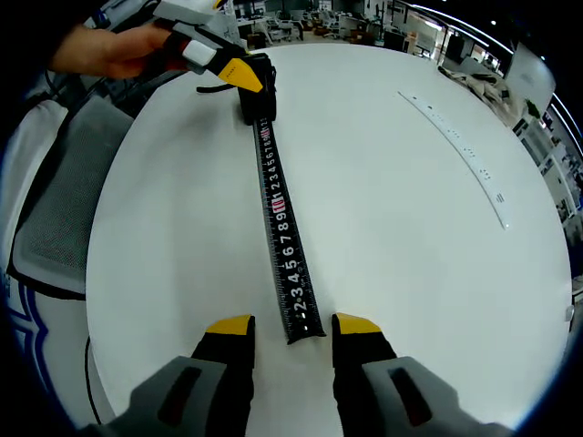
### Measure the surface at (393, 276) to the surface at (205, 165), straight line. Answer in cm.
21.8 cm

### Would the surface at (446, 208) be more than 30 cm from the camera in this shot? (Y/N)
N

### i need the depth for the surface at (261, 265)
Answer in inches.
5.7 in

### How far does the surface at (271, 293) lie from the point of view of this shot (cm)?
13.6 cm

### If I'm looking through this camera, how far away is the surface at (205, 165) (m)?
0.194 m

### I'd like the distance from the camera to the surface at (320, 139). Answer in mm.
199 mm

